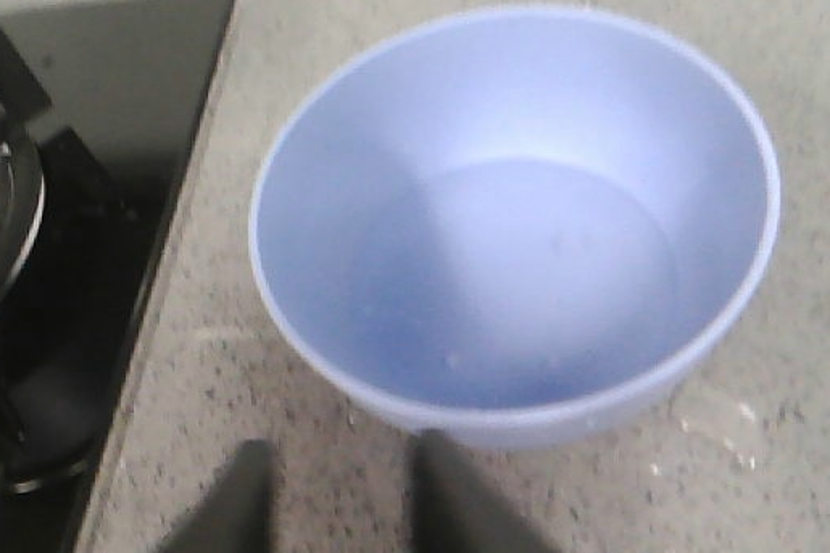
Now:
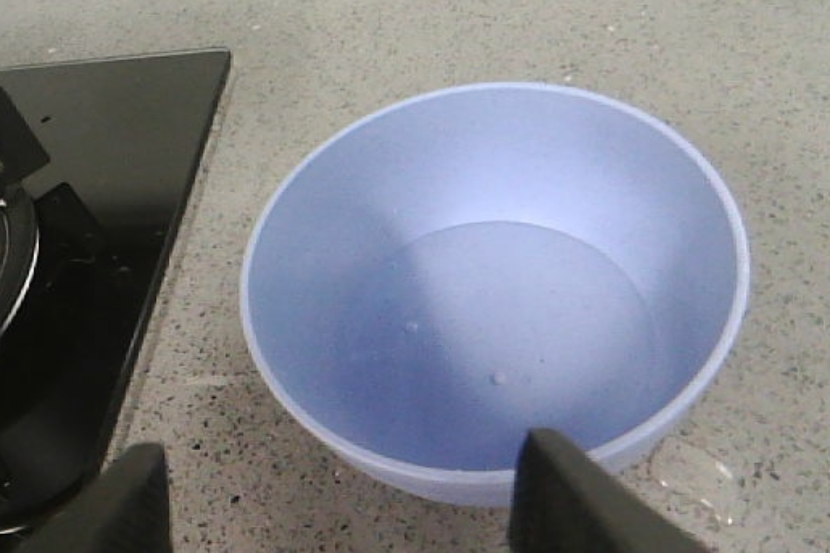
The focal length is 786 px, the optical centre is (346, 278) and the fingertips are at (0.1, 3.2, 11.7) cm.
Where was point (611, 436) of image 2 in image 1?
[630, 377]
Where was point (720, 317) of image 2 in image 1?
[746, 254]
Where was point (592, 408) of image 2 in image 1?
[609, 349]
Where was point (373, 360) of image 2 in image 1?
[385, 303]
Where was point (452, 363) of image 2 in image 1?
[465, 306]
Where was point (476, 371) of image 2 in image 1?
[489, 313]
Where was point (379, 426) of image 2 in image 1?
[393, 371]
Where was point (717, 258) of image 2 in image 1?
[745, 193]
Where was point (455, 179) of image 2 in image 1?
[468, 114]
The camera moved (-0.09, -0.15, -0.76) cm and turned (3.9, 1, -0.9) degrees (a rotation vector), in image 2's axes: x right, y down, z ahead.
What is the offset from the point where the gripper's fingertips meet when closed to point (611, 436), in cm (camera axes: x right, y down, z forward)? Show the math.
Match in image 1: (630, 377)
Lens distortion: small
Corrected for the turn = (630, 377) rotated by (-3.9, -1, 0.9) degrees = (616, 436)
Parallax in x = 616 - 611 = 5 px, too small to triangulate
Depth by eye ≈ 25.4 cm
Right of the camera = (x - centre x) * depth / focal length = (611 - 346) * 25.4 / 786 = 8.6 cm
Down from the camera = (y - centre y) * depth / focal length = (436 - 278) * 25.4 / 786 = 5.1 cm
From the fingertips = (right, down, depth) - fingertips = (8.6, 5.1, 25.4) - (0.1, 3.2, 11.7) = (8.5, 1.9, 13.7) cm
If I closed now, would that point be between the fingertips? no
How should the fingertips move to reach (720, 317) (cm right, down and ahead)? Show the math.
Match in image 1: (746, 254)
Lens distortion: small
Corrected for the turn = (746, 254) rotated by (-3.9, -1, 0.9) degrees = (729, 314)
Parallax in x = 729 - 720 = 9 px, too small to triangulate
Depth by eye ≈ 21.5 cm
Right of the camera = (x - centre x) * depth / focal length = (720 - 346) * 21.5 / 786 = 10.2 cm
Down from the camera = (y - centre y) * depth / focal length = (317 - 278) * 21.5 / 786 = 1.1 cm
From the fingertips = (right, down, depth) - fingertips = (10.2, 1.1, 21.5) - (0.1, 3.2, 11.7) = (10.1, -2.1, 9.8) cm
If I closed now, would that point be between the fingertips? no
